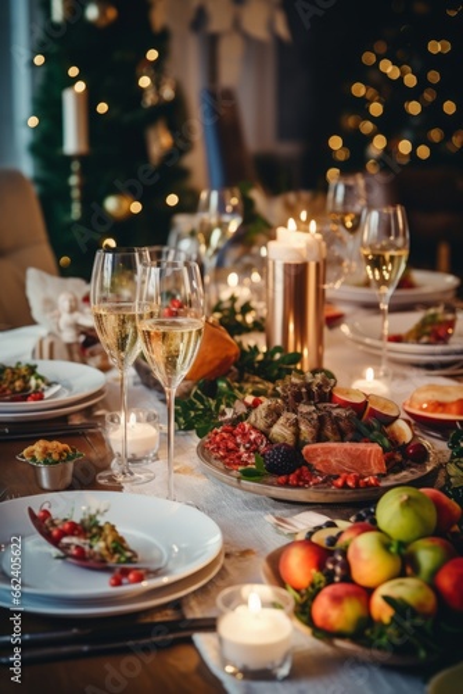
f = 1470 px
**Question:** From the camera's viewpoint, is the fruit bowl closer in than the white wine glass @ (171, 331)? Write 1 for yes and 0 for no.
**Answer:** 1

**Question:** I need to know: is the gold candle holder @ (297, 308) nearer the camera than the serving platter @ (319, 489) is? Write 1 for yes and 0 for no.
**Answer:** 0

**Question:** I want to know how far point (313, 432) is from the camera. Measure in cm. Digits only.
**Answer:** 161

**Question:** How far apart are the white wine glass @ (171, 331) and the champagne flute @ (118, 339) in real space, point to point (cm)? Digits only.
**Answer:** 15

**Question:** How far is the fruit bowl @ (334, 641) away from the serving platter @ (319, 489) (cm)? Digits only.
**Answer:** 27

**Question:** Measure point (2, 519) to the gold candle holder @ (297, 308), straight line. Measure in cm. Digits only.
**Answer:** 68

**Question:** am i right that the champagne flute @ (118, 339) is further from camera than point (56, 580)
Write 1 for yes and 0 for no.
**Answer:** 1

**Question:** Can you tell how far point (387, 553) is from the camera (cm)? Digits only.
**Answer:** 130

